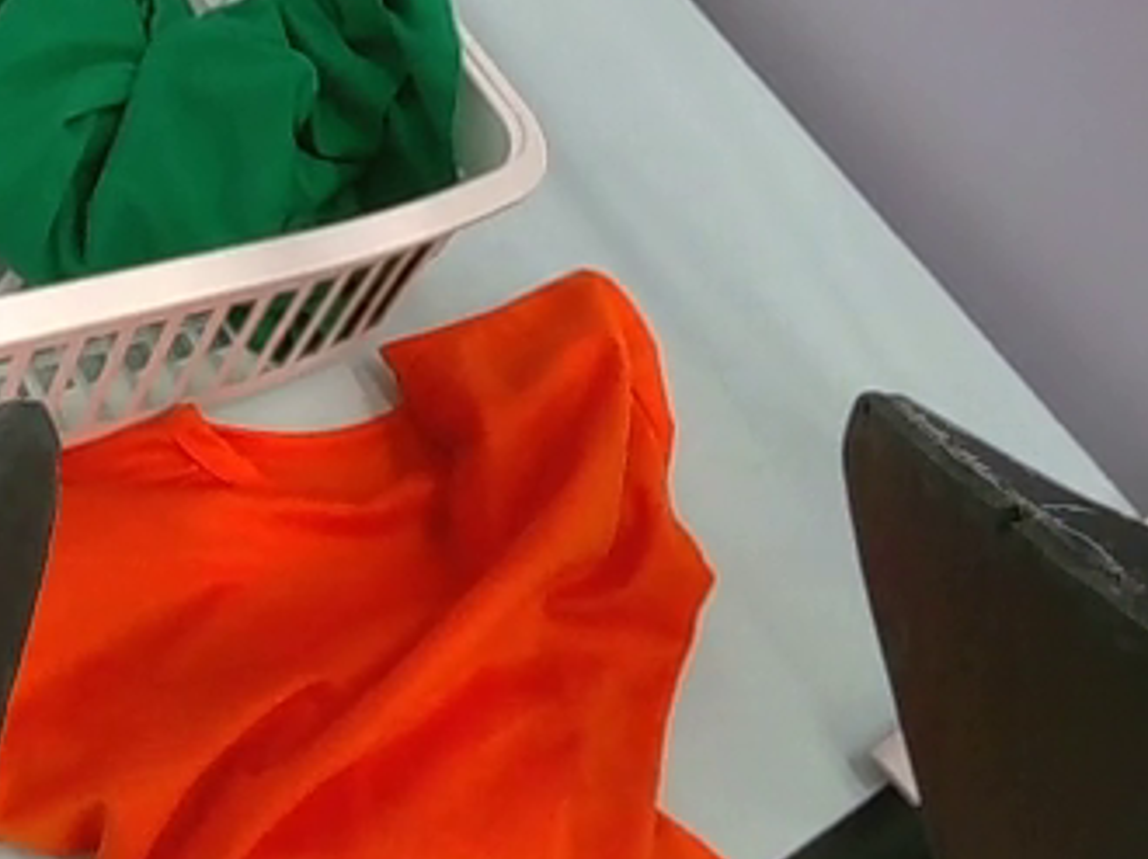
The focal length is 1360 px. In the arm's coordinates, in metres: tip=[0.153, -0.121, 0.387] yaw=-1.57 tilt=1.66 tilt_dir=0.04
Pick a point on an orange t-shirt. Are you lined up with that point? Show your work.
Orange t-shirt: pixel (339, 707)
Going straight down, the gripper lands: below the picture
Gap right in the picture ≈ 0.092 m
Gap up in the picture ≈ 0.143 m
Picture right, in the arm's axes = (cos(yaw), sin(yaw)) = (cos(-1.57), sin(-1.57)) = (0.001, -1.000)
Picture up, in the arm's axes = (-sin(yaw), cos(yaw)) = (1.000, 0.001)
Move = gap right * picture right + gap up * picture up = 0.092 * (0.001, -1.000) + 0.143 * (1.000, 0.001) = (0.143, -0.092) m
New position = tip + move = (0.153, -0.121) + (0.143, -0.092) = (0.296, -0.213) m
Length of the move = sqrt(0.143^2 + (-0.092)^2) = 0.170 m
Lined up (within 0.02 m)? 0.170 >= 0.02, so no
